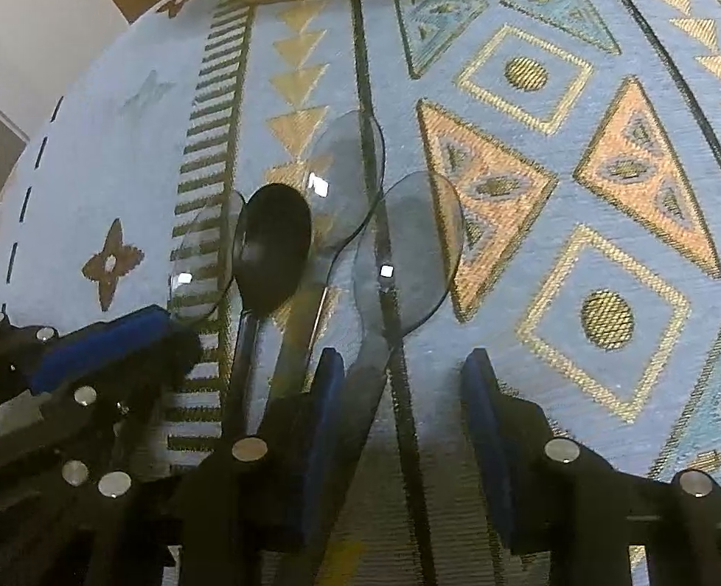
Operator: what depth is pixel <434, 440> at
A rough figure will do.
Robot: I'd estimate 13 cm.
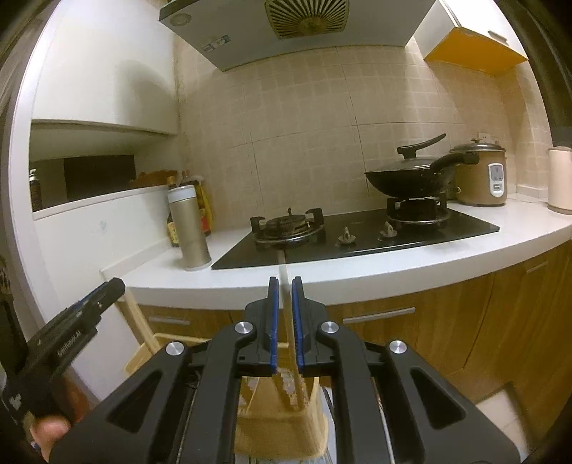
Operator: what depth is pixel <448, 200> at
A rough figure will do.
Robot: I'd estimate 75 cm.
